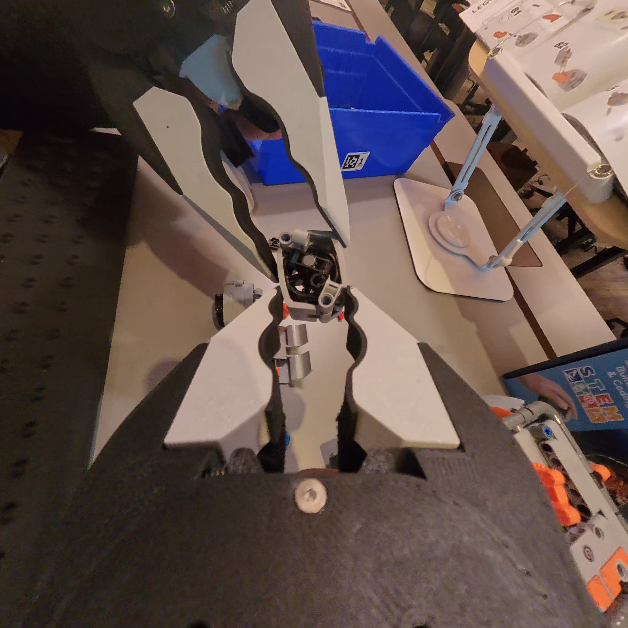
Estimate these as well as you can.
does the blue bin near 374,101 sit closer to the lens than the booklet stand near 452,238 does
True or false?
false
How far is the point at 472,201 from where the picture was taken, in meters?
roughly 0.47 meters
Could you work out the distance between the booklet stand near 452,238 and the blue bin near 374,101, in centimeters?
roughly 30 centimeters
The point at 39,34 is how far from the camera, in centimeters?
roughly 20 centimeters
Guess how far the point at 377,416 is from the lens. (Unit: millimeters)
roughly 68 millimeters
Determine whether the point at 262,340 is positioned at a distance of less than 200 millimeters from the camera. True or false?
true
